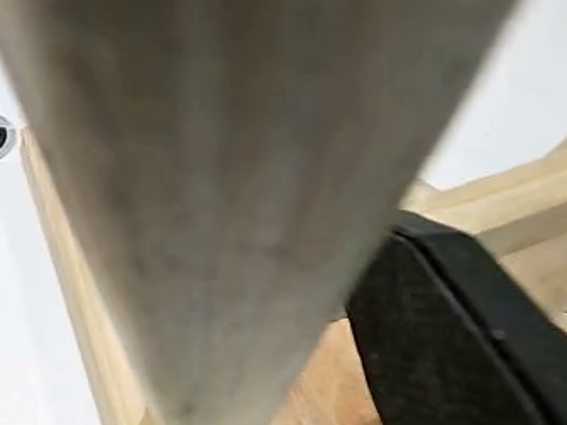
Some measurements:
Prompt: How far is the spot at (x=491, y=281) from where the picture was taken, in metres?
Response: 0.074

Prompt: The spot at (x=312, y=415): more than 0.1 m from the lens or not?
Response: yep

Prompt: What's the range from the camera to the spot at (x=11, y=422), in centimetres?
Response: 18.0

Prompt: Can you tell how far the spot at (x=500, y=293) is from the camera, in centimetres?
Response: 7.3

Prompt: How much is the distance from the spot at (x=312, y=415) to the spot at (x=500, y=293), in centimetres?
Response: 14.2

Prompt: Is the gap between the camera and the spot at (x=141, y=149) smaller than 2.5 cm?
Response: nope

